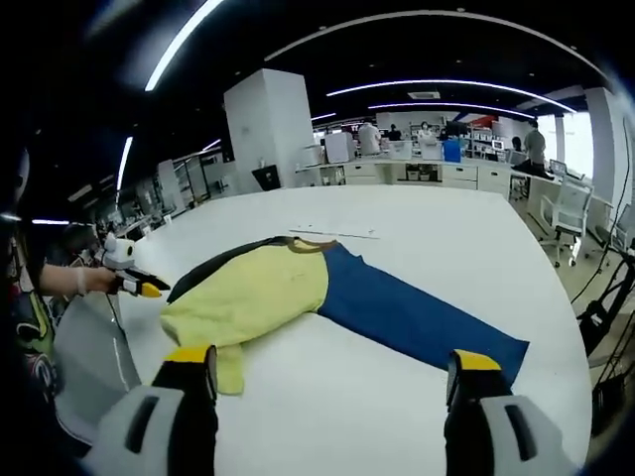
Question: which is nearer, the garment near (x=298, y=288) or the surface at (x=163, y=177)
Answer: the garment near (x=298, y=288)

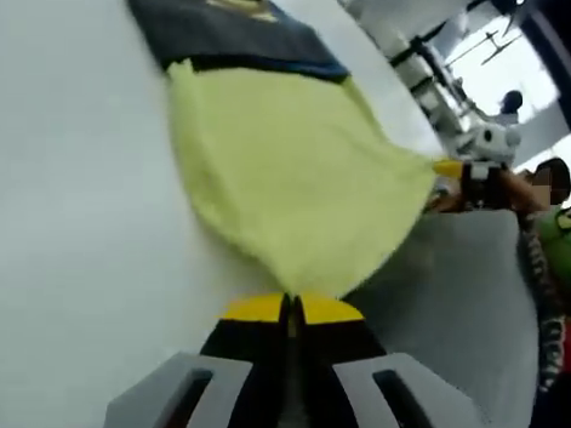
Question: which is nearer, the surface at (x=147, y=289) or the pale yellow cloth garment near (x=292, y=175)
Answer: the surface at (x=147, y=289)

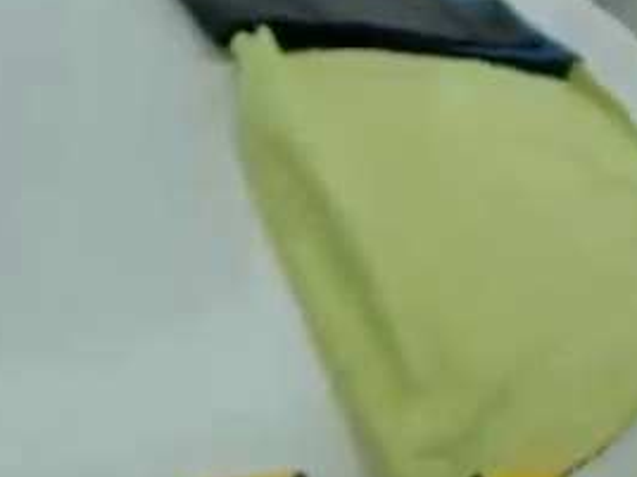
Question: which is nearer, the surface at (x=331, y=309) or the wide yellow panel near (x=486, y=231)
Answer: the surface at (x=331, y=309)

